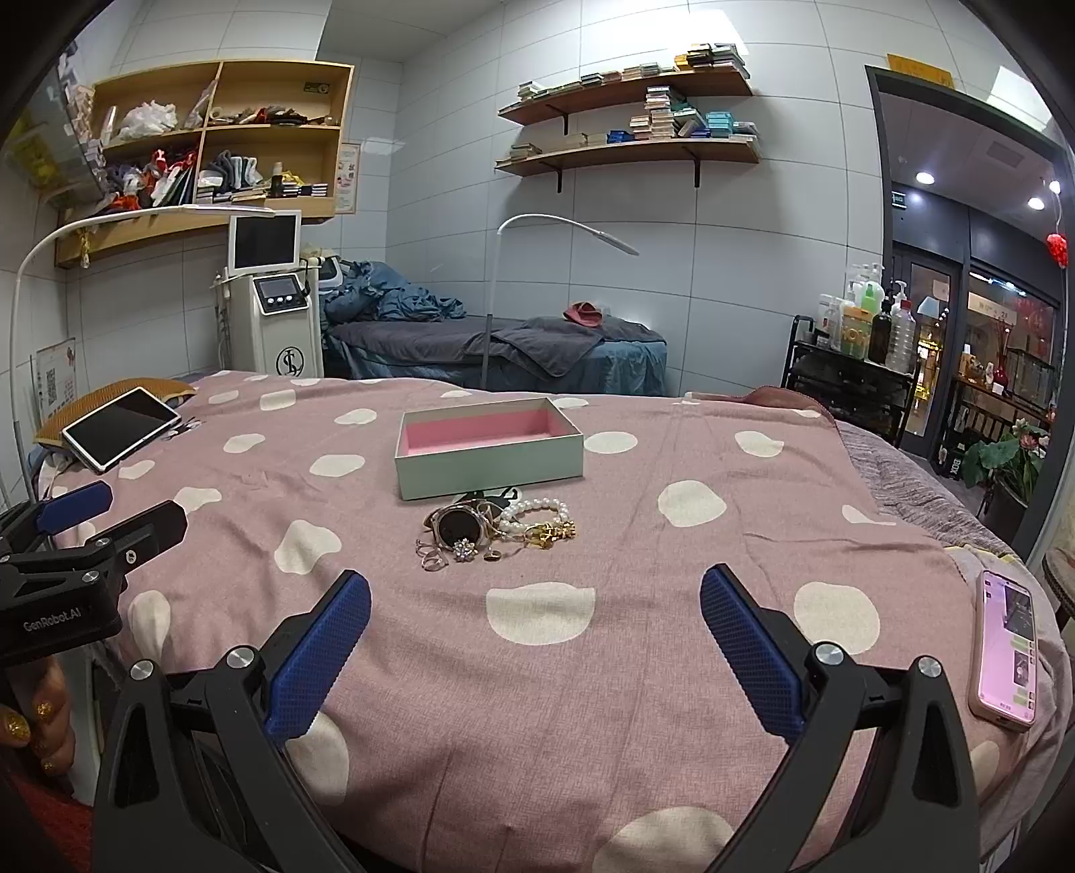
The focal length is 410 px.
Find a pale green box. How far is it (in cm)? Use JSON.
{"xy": [479, 468], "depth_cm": 42.0}
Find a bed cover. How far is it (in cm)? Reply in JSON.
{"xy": [535, 710], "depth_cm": 17.9}
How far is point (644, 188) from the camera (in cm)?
140.8
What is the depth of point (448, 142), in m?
2.04
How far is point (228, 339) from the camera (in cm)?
131.0
